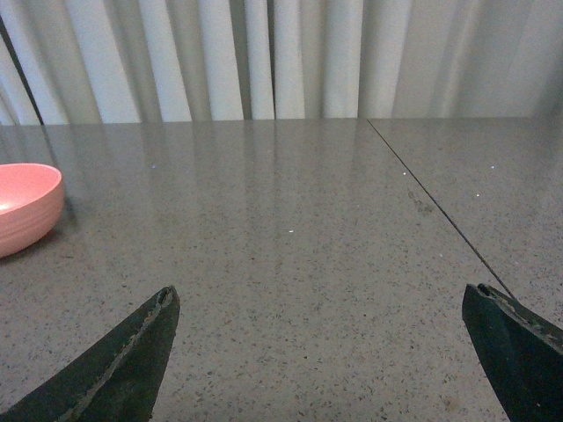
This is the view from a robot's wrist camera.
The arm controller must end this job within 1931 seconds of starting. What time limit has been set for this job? 1931 seconds
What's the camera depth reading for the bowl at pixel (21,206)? The camera is 0.291 metres from the bowl at pixel (21,206).
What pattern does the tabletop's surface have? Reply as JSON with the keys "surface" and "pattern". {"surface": "tabletop", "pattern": "speckled"}
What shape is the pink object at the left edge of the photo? It looks rounded, with sides that curve inward towards the base.
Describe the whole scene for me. A mostly empty grey speckled table fills the view, with a pink bowl partly cut off at the left edge and a dark seam running across the right side. Pale vertical folds or panels stand behind the table. Two dark gripper fingers reach in from the lower corners.
